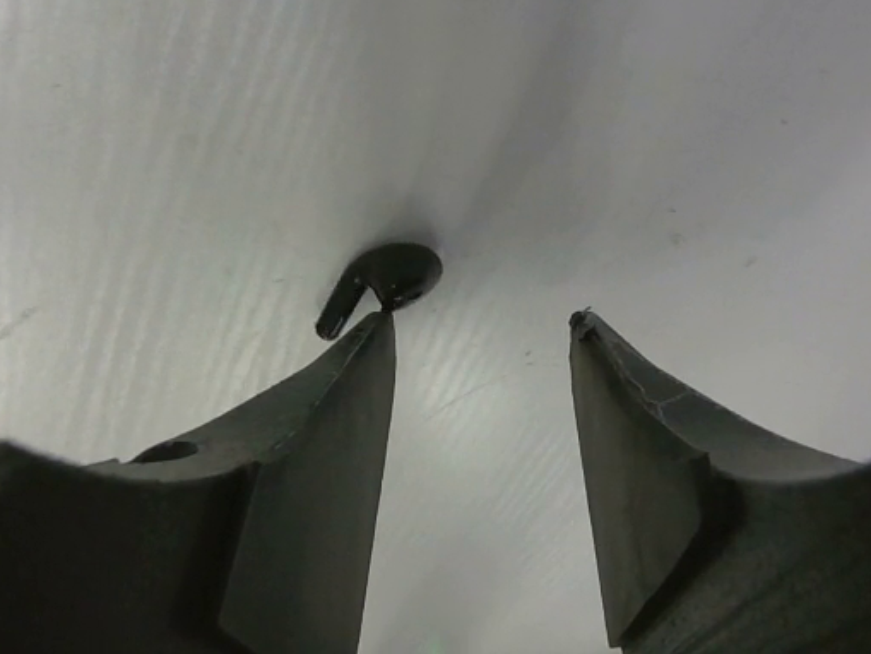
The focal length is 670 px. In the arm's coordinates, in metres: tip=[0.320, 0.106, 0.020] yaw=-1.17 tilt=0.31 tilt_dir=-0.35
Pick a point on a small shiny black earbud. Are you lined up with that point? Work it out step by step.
Small shiny black earbud: pixel (401, 273)
Where the gripper would land: (473, 292)
Error right in the picture ≈ -0.016 m
Error up in the picture ≈ 0.012 m
Picture right, in the arm's axes = (cos(yaw), sin(yaw)) = (cos(-1.17), sin(-1.17)) = (0.390, -0.921)
Picture up, in the arm's axes = (-sin(yaw), cos(yaw)) = (0.921, 0.390)
Move = error right × picture right + error up × picture up = -0.016 × (0.390, -0.921) + 0.012 × (0.921, 0.390) = (0.005, 0.019) m
Target = tip + move = (0.320, 0.106) + (0.005, 0.019) = (0.325, 0.125) m
Length of the move = √(0.005² + 0.019²) = 0.01965 m
Lined up (within 0.02 m)? 0.01965 < 0.02, so yes
